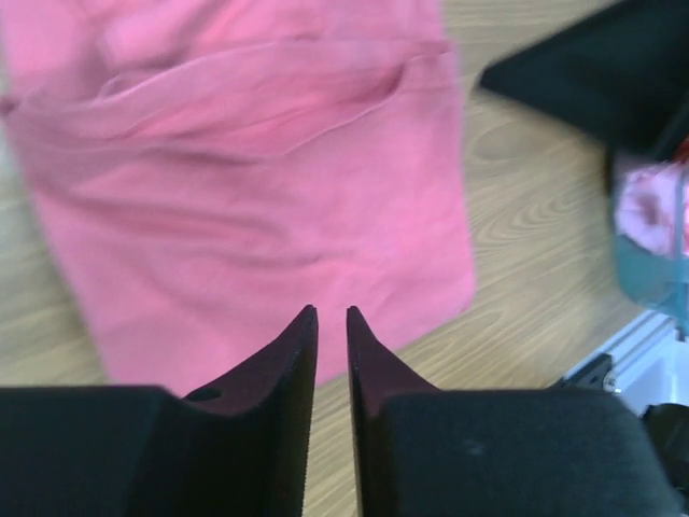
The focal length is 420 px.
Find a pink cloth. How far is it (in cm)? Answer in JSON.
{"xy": [240, 162], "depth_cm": 22.4}
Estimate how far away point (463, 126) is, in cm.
31.8
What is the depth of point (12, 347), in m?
0.182
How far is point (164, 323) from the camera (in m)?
0.216
